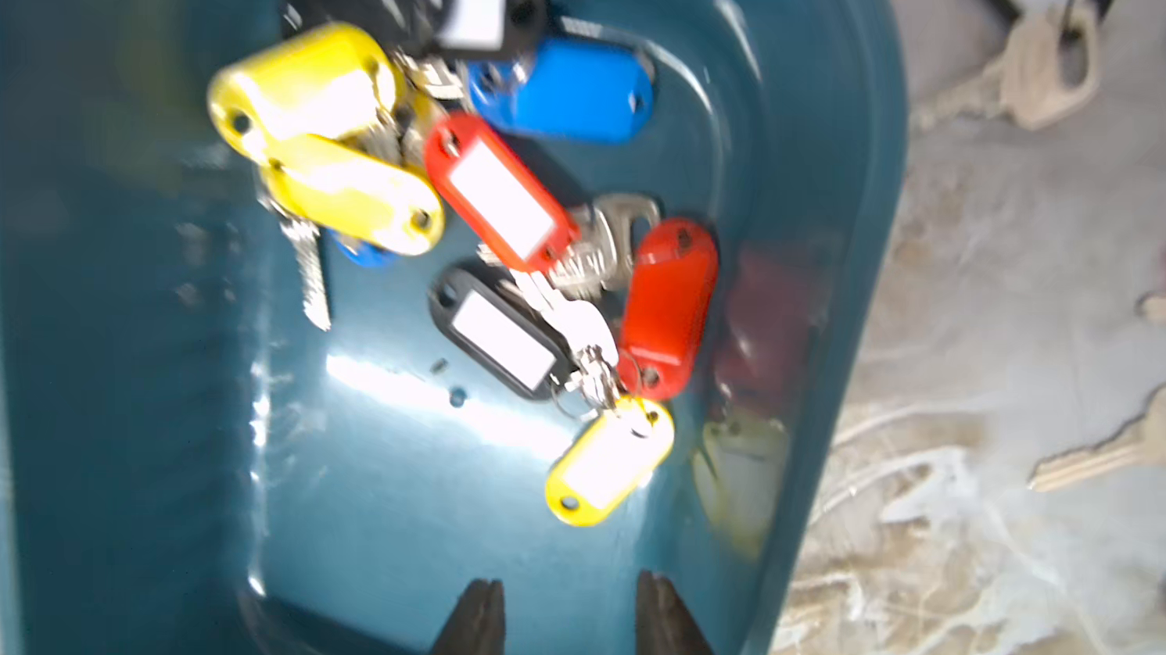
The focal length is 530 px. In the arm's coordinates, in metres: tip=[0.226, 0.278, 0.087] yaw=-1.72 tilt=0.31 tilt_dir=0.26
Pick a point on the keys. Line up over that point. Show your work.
Keys: at (481, 204)
Going straight down, the gripper lands at: (602, 443)
Error right in the picture ≈ -0.032 m
Error up in the picture ≈ 0.067 m
Picture right, in the arm's axes = (cos(yaw), sin(yaw)) = (cos(-1.72), sin(-1.72)) = (-0.149, -0.989)
Picture up, in the arm's axes = (-sin(yaw), cos(yaw)) = (0.989, -0.149)
Move = error right × picture right + error up × picture up = -0.032 × (-0.149, -0.989) + 0.067 × (0.989, -0.149) = (0.071, 0.022) m
Goal = tip + move = (0.226, 0.278) + (0.071, 0.022) = (0.297, 0.300) m
Distance to move = √(0.071² + 0.022²) = 0.074 m
Lined up before moving (within 0.02 m)? 0.074 ≥ 0.02, so no
